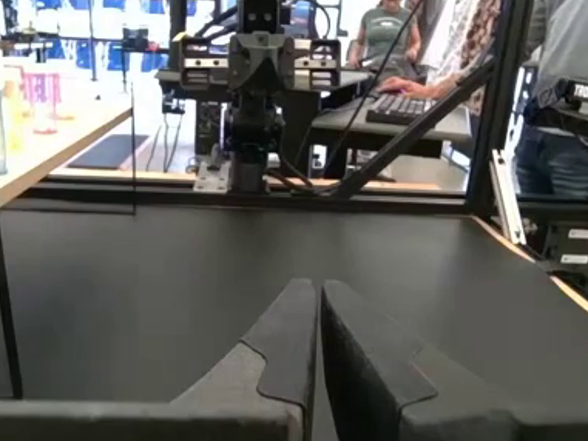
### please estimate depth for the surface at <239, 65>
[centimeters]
53 cm.

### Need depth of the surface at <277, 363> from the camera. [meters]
0.07 m.

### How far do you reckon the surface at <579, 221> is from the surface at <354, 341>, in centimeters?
85 cm.

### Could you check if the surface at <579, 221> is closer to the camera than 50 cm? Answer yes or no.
No.

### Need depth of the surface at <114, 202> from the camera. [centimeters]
72 cm.

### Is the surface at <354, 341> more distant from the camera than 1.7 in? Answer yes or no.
Yes.

